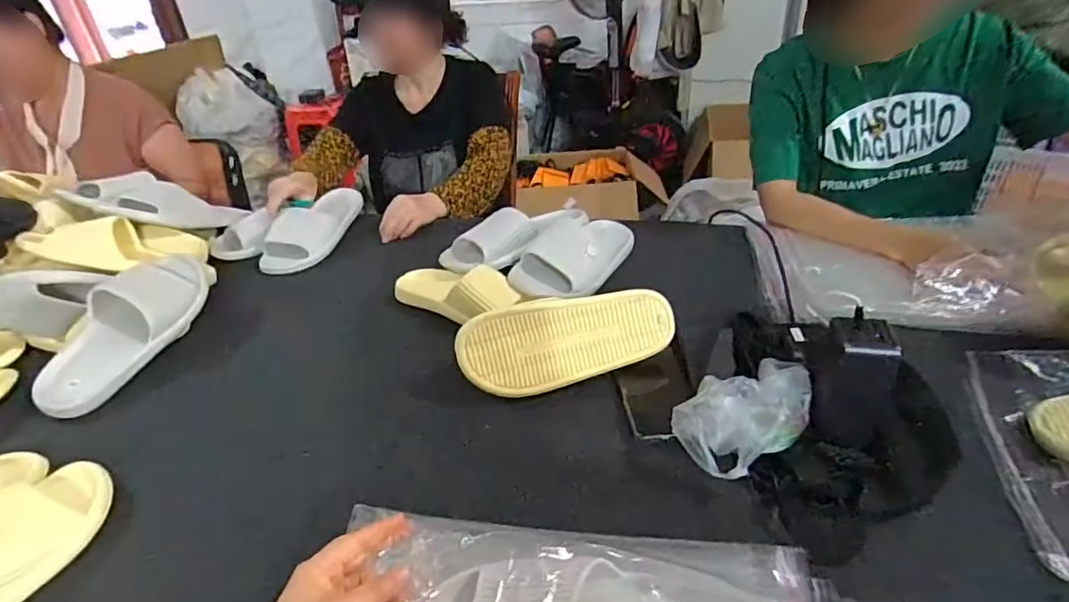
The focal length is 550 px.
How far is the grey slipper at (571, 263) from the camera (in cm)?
83.1
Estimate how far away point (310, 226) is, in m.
0.963
